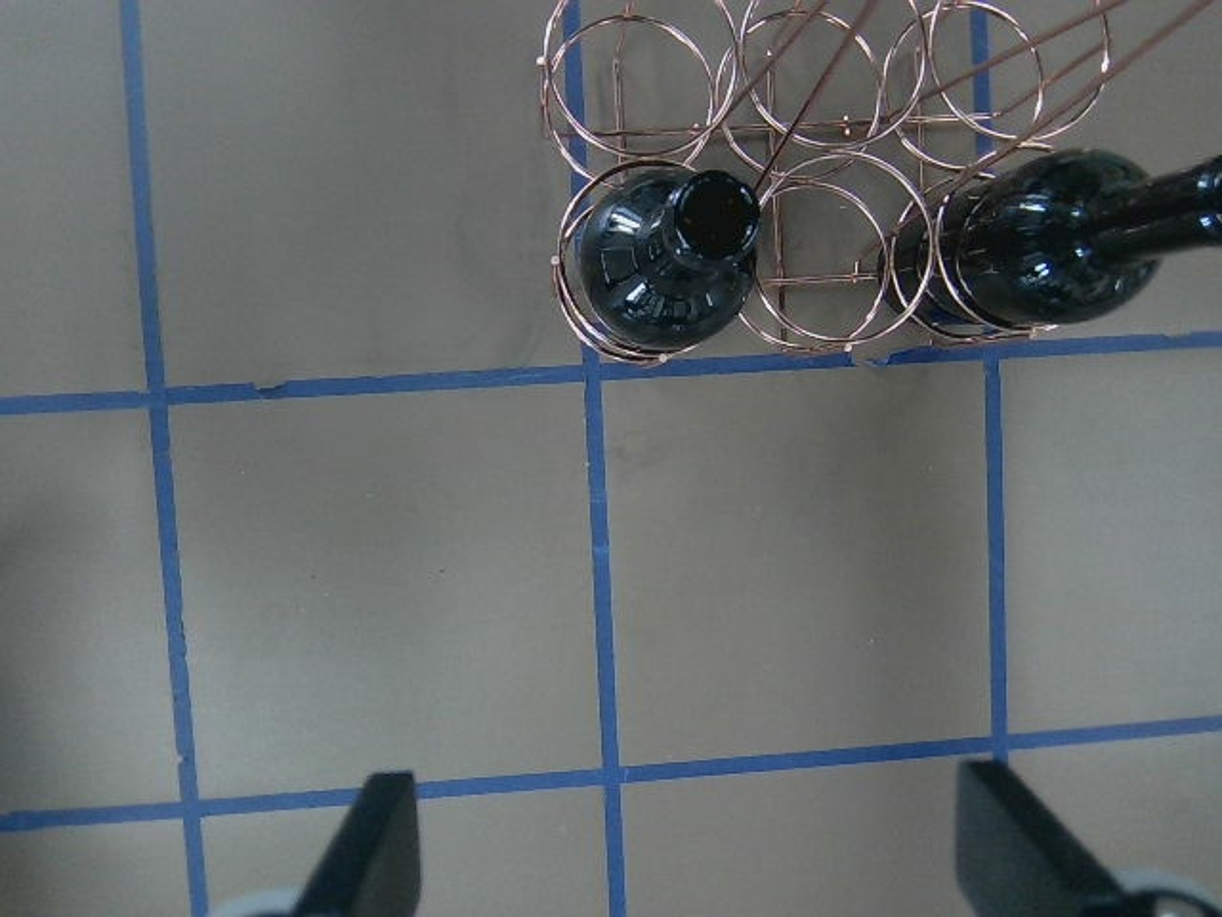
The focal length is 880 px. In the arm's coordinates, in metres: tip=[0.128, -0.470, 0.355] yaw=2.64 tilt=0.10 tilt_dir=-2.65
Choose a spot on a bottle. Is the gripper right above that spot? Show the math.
Bottle: pixel (669, 239)
Going straight down, the gripper lands at: (605, 552)
Error right in the image ≈ 0.012 m
Error up in the image ≈ 0.124 m
Image right, in the arm's axes = (cos(yaw), sin(yaw)) = (cos(2.64), sin(2.64)) = (-0.877, 0.481)
Image up, in the arm's axes = (-sin(yaw), cos(yaw)) = (-0.481, -0.877)
Move = error right × image right + error up × image up = 0.012 × (-0.877, 0.481) + 0.124 × (-0.481, -0.877) = (-0.070, -0.103) m
New position = tip + move = (0.128, -0.470) + (-0.070, -0.103) = (0.058, -0.573) m
Distance to move = √((-0.070)² + (-0.103)²) = 0.125 m
Lined up (within 0.02 m)? 0.125 ≥ 0.02, so no
